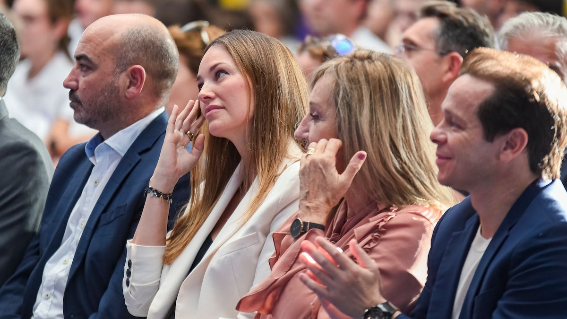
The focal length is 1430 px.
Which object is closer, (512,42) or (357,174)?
(357,174)

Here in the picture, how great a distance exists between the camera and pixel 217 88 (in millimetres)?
5000

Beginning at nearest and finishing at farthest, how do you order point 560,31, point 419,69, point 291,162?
1. point 291,162
2. point 560,31
3. point 419,69

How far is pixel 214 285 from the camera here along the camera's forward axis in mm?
4602

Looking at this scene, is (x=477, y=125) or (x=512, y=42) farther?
(x=512, y=42)

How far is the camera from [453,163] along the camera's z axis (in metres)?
3.42

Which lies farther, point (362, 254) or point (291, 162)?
point (291, 162)

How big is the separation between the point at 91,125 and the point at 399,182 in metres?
2.43

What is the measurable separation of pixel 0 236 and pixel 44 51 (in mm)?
5292

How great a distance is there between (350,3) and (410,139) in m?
5.62

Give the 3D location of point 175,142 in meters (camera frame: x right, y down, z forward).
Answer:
(-0.40, -0.06, 5.21)

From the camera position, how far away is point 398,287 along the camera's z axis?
3691 millimetres

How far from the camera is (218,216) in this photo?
5.09 m

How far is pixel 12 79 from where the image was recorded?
37.3ft

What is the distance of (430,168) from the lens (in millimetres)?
4094

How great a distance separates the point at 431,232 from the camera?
386 centimetres

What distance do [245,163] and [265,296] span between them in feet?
3.96

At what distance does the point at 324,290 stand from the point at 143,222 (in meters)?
1.74

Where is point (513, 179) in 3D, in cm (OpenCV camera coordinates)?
(54, 5, 333)

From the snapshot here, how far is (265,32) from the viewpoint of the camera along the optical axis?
1035cm

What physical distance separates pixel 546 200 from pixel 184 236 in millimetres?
2175

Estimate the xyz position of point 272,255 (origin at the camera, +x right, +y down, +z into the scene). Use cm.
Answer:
(-3, 30, 445)

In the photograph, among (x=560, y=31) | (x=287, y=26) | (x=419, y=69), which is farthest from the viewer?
(x=287, y=26)
